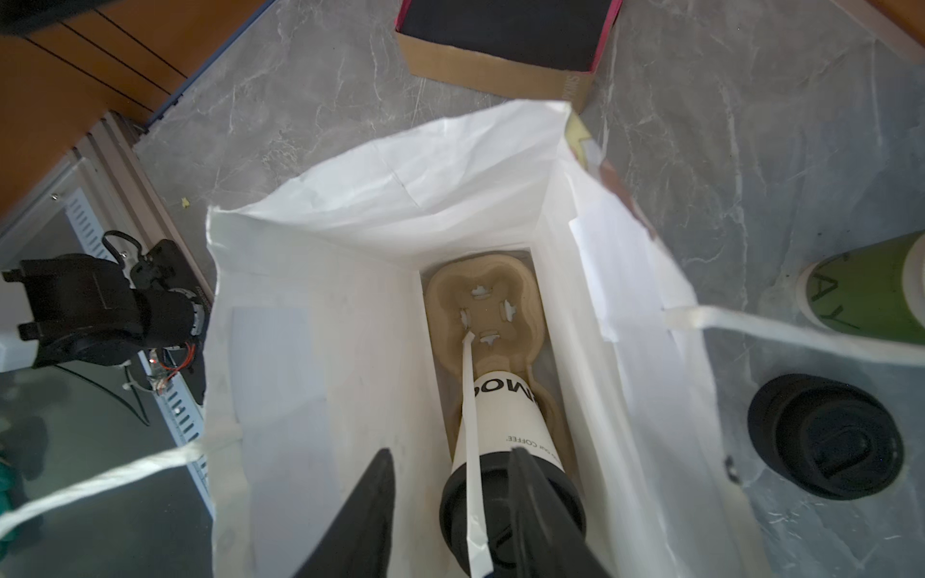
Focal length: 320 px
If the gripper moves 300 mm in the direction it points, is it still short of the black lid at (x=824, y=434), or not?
no
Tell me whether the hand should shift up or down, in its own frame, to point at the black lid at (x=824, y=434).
In the end effector's frame, the vertical direction toward the black lid at (x=824, y=434) is down.
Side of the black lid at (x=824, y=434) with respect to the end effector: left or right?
In this image, the black lid at (x=824, y=434) sits on the gripper's right.
